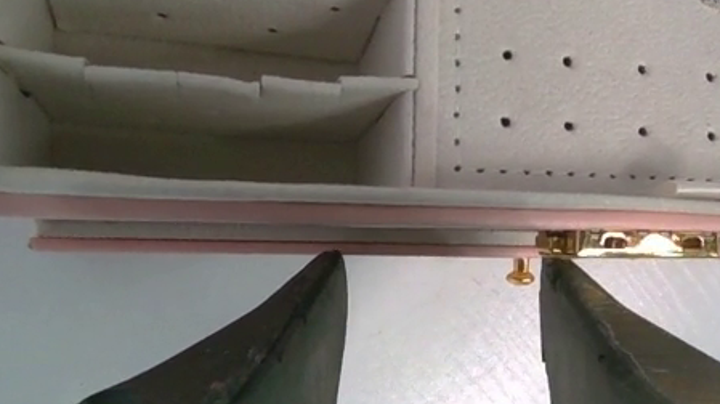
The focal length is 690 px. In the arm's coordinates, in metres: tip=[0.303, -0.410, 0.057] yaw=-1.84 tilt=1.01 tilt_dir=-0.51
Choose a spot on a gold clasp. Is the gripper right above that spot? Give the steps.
Gold clasp: pixel (629, 244)
Going straight down, the gripper lands at: (391, 264)
Gap right in the picture ~ 0.027 m
Gap up in the picture ~ 0.005 m
Picture right, in the arm's axes = (cos(yaw), sin(yaw)) = (cos(-1.84), sin(-1.84)) = (-0.266, -0.964)
Picture up, in the arm's axes = (-sin(yaw), cos(yaw)) = (0.964, -0.266)
Move = gap right * picture right + gap up * picture up = 0.027 * (-0.266, -0.964) + 0.005 * (0.964, -0.266) = (-0.002, -0.027) m
New position = tip + move = (0.303, -0.410) + (-0.002, -0.027) = (0.301, -0.437) m
Distance to move = sqrt((-0.002)**2 + (-0.027)**2) = 0.027 m
Lined up (within 0.02 m)? 0.027 >= 0.02, so no
